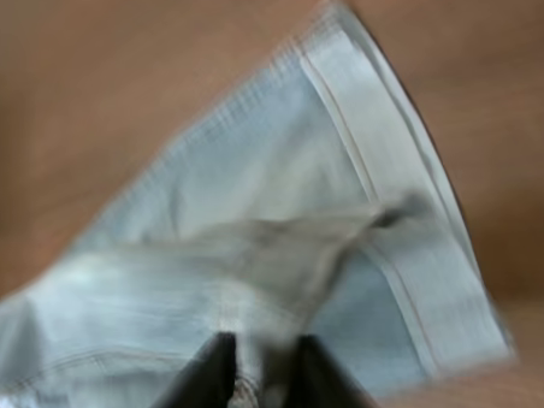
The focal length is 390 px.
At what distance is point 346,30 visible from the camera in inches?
9.03

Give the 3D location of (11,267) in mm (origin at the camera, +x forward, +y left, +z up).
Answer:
(570, 388, -95)

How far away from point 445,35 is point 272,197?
133 millimetres

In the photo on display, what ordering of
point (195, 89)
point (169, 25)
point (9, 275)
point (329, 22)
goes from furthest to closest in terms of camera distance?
point (9, 275) > point (169, 25) > point (195, 89) > point (329, 22)

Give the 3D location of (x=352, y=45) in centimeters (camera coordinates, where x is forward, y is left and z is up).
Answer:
(22.6, -4.6, 9.2)

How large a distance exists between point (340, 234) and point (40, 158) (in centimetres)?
45.5

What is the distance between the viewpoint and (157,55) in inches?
13.62

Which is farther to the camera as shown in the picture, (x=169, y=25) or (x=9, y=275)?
(x=9, y=275)

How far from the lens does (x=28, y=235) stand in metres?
0.530

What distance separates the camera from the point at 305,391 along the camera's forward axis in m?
0.072

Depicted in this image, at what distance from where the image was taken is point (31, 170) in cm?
52.2

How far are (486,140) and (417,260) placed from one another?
0.215 ft

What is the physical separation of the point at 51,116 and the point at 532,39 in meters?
0.502

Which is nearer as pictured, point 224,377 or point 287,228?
point 224,377

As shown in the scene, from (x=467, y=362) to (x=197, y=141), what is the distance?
0.229 m

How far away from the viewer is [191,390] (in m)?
0.062

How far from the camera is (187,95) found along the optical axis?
1.048 feet

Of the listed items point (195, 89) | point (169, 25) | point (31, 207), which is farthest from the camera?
point (31, 207)

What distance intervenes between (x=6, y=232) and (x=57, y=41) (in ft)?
0.995

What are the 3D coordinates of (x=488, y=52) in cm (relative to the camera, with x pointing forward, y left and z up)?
(18.4, -10.1, 7.1)

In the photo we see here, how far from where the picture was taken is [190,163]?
309 mm

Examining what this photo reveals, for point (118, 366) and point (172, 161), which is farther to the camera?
point (118, 366)

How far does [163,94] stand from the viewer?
33.9 cm
